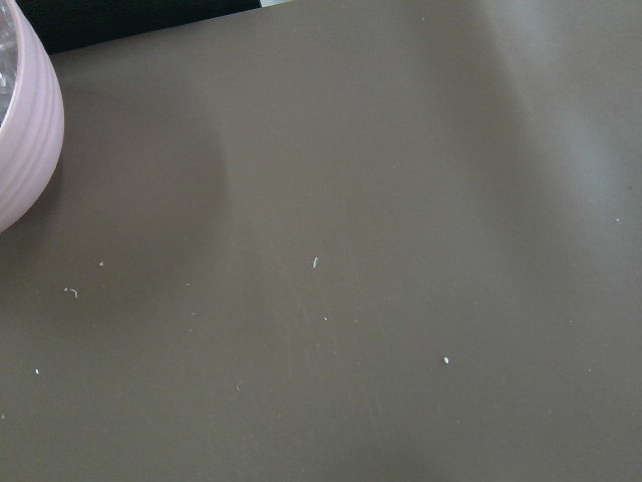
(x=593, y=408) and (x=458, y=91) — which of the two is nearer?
(x=593, y=408)

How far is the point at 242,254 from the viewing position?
0.313 m

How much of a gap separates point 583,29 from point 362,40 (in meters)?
0.155

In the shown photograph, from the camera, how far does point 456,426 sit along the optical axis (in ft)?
0.897

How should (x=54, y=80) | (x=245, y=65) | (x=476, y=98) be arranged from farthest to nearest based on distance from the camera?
(x=245, y=65), (x=476, y=98), (x=54, y=80)

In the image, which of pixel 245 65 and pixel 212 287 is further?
pixel 245 65

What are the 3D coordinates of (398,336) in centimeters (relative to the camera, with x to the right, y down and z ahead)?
(4.8, 5.8, 28.9)

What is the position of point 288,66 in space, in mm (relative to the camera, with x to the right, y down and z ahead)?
(-24, -130, 344)

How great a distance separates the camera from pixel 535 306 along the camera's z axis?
0.285m

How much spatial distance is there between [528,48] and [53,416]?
1.326 ft

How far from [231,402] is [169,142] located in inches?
7.37

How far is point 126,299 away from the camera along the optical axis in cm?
31.3

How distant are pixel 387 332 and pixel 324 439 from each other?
74mm

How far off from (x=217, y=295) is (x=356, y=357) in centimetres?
9.9

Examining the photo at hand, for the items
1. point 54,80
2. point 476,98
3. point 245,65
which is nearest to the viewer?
point 54,80

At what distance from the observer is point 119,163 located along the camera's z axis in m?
0.339

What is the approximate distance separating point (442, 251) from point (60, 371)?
0.261 metres

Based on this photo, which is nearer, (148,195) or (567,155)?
(567,155)

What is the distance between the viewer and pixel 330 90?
1.101 feet

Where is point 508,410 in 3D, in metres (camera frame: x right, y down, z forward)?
(0.109, 0.097, 0.273)

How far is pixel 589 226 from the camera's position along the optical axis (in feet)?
0.963

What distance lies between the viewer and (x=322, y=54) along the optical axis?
0.344m

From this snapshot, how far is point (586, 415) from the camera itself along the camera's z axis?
0.879 feet
